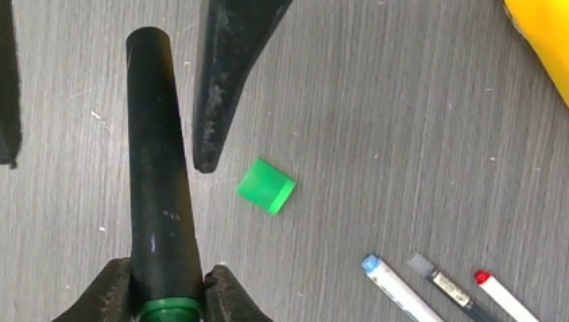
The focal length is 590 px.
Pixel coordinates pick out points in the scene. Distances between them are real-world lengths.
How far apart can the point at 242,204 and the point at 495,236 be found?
0.16 metres

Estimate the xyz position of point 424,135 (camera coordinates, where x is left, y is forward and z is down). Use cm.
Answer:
(-8.5, 39.2, -1.5)

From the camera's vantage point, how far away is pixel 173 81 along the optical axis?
0.15m

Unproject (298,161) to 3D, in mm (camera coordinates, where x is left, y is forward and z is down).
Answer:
(-8, 391, 0)

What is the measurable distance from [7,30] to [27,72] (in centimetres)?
28.0

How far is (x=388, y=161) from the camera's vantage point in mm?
392

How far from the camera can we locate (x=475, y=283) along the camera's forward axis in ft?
1.29

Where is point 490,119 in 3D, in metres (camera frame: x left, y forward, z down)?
(-0.124, 0.393, -0.025)

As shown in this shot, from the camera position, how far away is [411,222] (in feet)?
1.29

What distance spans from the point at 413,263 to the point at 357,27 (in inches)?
6.07

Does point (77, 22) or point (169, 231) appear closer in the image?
point (169, 231)

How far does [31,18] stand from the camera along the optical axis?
1.270 feet

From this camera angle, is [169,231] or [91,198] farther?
[91,198]

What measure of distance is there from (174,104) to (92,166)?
26.6cm

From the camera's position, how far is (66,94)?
388 millimetres

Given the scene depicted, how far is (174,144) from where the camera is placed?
138 mm

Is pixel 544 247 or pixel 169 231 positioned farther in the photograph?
pixel 544 247

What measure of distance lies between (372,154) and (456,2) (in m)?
0.10

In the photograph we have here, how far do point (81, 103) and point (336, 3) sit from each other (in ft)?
0.59

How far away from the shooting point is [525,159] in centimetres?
39.4

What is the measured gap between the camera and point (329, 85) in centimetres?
39.1
